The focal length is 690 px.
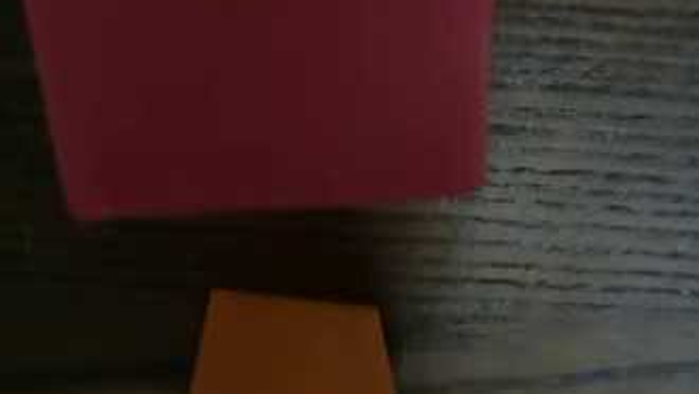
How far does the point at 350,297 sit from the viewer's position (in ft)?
0.340

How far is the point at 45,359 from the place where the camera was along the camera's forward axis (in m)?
0.103

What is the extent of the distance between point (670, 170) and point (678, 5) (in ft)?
0.072

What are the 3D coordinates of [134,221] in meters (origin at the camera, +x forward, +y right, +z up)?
(0.097, -0.031, -0.004)

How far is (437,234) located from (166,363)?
0.047 metres

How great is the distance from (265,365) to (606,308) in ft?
0.176

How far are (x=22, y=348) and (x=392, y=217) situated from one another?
0.061m

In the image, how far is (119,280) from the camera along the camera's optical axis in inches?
3.91

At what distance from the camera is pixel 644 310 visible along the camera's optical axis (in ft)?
0.357

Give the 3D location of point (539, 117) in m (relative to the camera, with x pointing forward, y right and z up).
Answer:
(0.096, 0.025, 0.010)

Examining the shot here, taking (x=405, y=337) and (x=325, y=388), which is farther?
(x=405, y=337)

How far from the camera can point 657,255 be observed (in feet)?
0.346

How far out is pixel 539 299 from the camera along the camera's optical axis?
10.6 cm

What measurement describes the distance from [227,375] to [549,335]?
52 mm

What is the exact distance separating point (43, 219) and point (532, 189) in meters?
0.070

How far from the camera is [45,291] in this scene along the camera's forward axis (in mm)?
99

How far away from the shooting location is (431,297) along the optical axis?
0.344ft

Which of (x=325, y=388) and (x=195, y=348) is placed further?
(x=195, y=348)

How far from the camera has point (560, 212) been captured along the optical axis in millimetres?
102

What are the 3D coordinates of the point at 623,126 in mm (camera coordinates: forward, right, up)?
(98, 36, 9)
